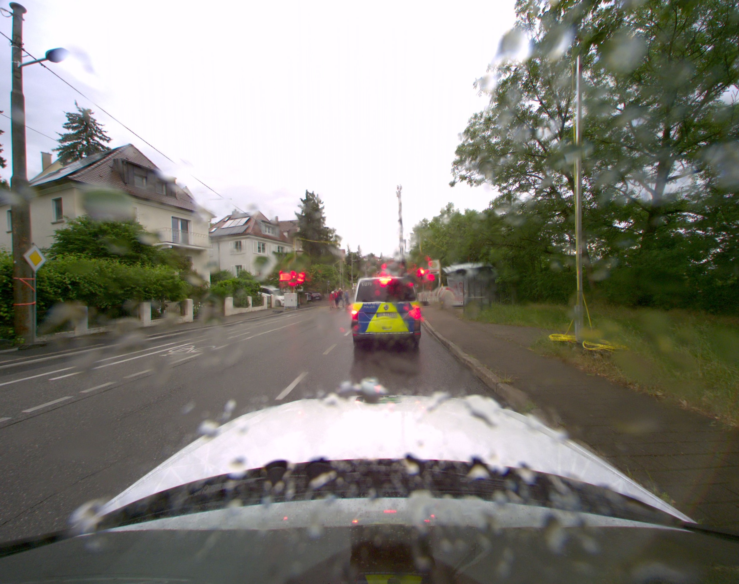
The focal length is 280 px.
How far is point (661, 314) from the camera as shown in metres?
9.70

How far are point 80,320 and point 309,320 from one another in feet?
27.9

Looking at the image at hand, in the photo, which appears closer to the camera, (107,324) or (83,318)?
(83,318)

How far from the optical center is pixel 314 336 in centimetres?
954

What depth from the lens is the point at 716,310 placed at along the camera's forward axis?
9.71 m

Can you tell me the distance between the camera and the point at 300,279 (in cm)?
2881

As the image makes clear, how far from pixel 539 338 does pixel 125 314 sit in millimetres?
14745

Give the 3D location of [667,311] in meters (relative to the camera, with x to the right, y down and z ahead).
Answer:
(10.49, 0.74, 9.92)

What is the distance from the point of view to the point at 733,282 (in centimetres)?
1051

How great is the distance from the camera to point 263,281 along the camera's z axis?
2962 cm

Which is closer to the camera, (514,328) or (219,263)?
(514,328)

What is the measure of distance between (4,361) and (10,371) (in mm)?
1168

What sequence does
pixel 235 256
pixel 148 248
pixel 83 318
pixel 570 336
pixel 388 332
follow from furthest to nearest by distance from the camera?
1. pixel 235 256
2. pixel 148 248
3. pixel 83 318
4. pixel 388 332
5. pixel 570 336

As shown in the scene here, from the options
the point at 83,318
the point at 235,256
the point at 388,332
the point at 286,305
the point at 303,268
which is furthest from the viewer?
the point at 235,256

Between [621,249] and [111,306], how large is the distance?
27.4m

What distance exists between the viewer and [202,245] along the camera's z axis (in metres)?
23.8

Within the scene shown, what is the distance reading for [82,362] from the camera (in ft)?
20.4

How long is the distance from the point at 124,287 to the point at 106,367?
7.09 m

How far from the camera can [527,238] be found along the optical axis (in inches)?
485

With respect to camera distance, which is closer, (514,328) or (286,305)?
(514,328)

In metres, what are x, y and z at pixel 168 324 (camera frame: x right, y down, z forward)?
(-9.61, 1.59, 12.85)

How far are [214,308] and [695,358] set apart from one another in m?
23.5

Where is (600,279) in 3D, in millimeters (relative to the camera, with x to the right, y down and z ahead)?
(11808, -582, 14497)
